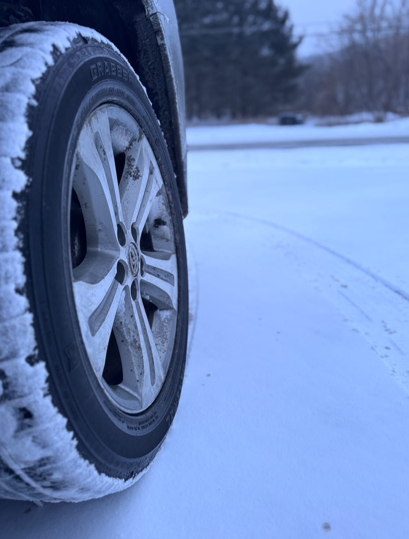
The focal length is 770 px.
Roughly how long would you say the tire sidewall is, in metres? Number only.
0.62

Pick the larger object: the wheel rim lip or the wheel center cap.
wheel rim lip

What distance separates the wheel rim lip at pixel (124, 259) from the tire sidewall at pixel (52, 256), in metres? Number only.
0.28

